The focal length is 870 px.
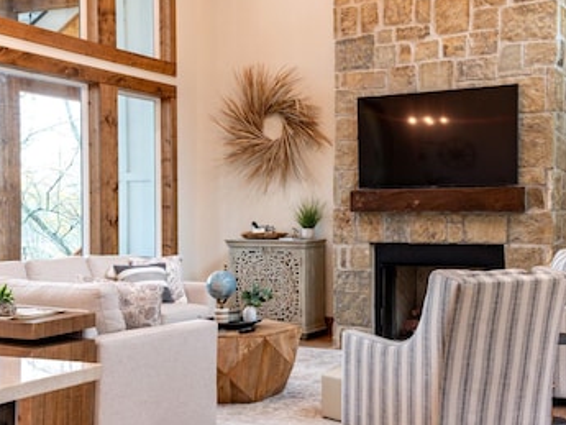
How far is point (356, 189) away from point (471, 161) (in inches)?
38.7

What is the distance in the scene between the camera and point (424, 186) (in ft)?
22.8

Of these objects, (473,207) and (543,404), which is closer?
(543,404)

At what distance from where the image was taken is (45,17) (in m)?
7.03

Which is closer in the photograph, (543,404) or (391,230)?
(543,404)

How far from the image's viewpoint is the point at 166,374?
12.7 feet

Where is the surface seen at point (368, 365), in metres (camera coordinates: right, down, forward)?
(0.38, 0.69, 3.87)

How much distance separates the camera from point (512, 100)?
6.55 meters

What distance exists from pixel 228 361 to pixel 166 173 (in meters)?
3.69

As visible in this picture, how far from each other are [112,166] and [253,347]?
3241 millimetres

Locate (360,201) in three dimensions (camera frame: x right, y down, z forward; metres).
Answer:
(0.63, -0.09, 7.10)

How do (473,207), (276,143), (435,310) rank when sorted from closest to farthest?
(435,310)
(473,207)
(276,143)

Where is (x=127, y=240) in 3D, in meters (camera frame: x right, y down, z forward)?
(-1.44, 0.26, 7.99)

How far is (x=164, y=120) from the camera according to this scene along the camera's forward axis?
27.2ft

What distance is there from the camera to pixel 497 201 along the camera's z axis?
6516 millimetres

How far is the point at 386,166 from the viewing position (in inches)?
281

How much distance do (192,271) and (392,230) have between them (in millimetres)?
2373

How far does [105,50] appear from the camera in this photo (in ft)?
24.6

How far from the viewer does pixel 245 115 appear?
825cm

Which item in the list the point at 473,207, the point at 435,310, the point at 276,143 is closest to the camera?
the point at 435,310

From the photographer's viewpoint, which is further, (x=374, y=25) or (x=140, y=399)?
(x=374, y=25)

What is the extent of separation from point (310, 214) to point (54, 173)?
2.25m

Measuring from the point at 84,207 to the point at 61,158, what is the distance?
1.57 feet
